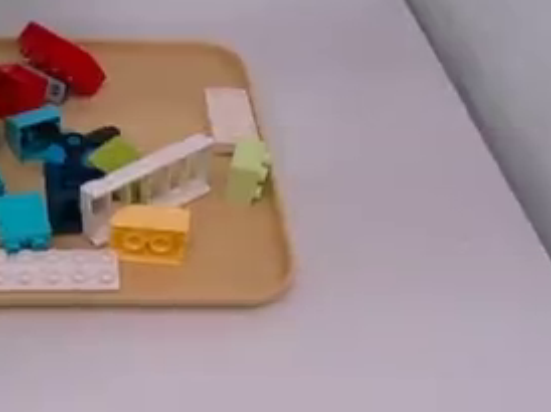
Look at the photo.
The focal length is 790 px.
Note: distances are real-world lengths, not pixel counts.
[request] How far from pixel (x=121, y=193) is pixel (x=204, y=380)?
[reply] About 130 millimetres.
[request] Which one's further back, pixel (x=177, y=197) or pixel (x=177, y=406)?
[reply] Pixel (x=177, y=197).
[request] From pixel (x=525, y=117), how far is pixel (x=177, y=406)?
[reply] About 374 millimetres.
[request] which one closer to camera, pixel (x=204, y=380) or pixel (x=525, y=117)?
[reply] Pixel (x=204, y=380).
[request] I'd like to know which is nearer the camera: pixel (x=244, y=364) or pixel (x=425, y=31).
[reply] Pixel (x=244, y=364).
